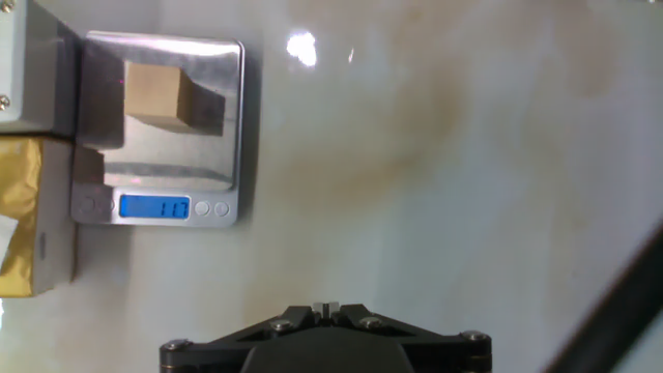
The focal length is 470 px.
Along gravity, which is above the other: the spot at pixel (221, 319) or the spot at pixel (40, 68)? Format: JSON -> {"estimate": "spot at pixel (40, 68)"}
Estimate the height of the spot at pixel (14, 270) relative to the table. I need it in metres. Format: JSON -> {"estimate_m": 0.056}
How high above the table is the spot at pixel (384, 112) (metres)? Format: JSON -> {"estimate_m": 0.000}
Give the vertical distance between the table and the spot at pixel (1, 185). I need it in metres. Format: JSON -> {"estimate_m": 0.056}
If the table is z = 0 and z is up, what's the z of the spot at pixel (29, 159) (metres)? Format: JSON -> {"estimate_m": 0.052}
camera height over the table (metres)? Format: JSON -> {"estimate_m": 0.323}
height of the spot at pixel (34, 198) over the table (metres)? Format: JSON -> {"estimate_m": 0.052}
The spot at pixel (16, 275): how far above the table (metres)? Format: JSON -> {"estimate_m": 0.055}
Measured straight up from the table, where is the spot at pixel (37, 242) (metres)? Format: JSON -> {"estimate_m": 0.049}
